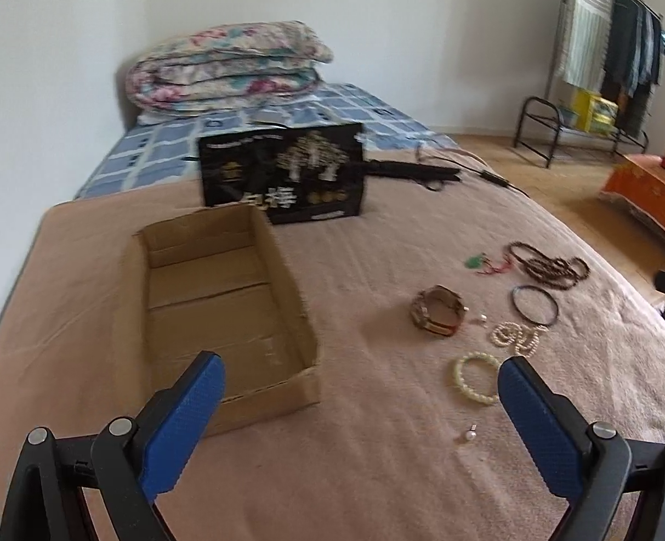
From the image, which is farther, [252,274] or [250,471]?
[252,274]

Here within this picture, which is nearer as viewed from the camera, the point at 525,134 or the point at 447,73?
the point at 447,73

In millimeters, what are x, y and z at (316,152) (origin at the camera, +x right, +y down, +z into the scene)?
(-24, -162, 447)

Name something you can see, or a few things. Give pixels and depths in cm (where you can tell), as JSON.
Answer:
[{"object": "black printed bag", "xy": [283, 179], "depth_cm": 45.9}, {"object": "small pearl", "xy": [469, 433], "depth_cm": 25.3}, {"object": "empty cardboard box", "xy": [223, 310], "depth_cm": 35.7}, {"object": "cream bead bracelet", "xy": [473, 377]}]

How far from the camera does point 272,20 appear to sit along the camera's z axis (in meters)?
1.27

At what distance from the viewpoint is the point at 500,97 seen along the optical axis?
6.053ft

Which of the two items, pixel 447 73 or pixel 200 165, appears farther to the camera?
pixel 447 73

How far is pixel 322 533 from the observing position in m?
0.20

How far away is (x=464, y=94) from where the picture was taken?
1789mm

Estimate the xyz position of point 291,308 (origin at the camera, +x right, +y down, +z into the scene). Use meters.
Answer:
(-0.040, 0.037, 0.325)

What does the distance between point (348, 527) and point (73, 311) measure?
0.40 meters

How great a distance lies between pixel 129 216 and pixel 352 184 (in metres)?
0.39

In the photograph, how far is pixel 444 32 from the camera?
1.49 metres

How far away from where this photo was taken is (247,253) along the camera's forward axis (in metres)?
0.43

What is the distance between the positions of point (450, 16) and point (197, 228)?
6.252ft

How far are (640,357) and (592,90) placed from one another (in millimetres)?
2194

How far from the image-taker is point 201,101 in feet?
3.38

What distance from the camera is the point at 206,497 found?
21.1 cm
